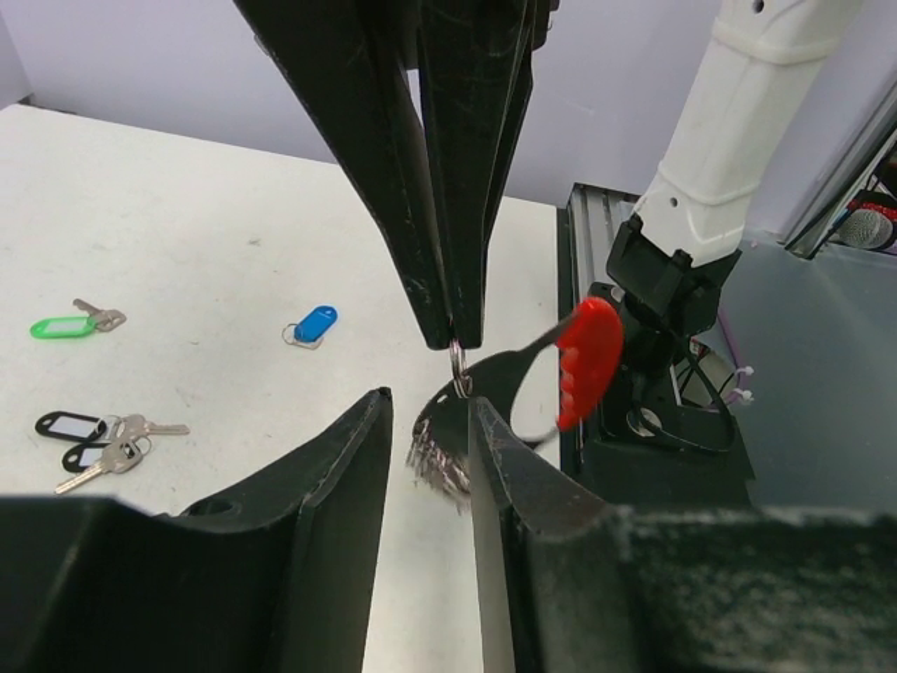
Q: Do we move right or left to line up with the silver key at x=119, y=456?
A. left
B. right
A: A.
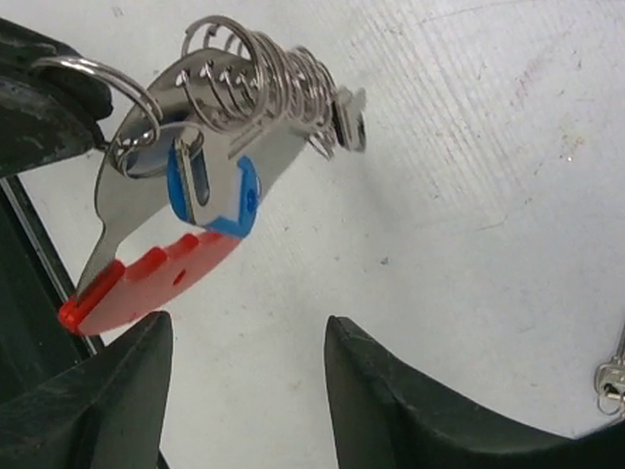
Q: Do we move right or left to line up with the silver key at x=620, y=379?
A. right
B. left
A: A.
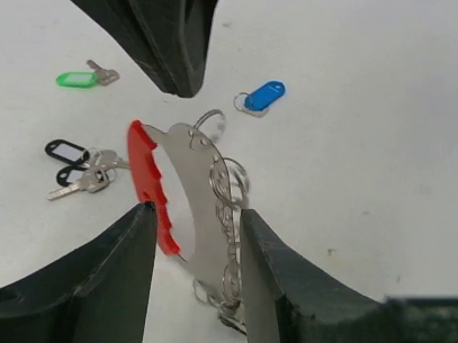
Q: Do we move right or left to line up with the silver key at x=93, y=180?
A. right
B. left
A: B.
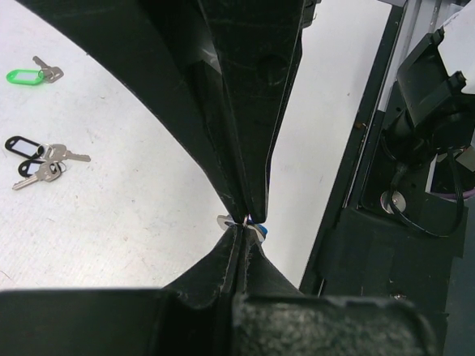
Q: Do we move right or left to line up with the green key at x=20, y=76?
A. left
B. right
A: A.
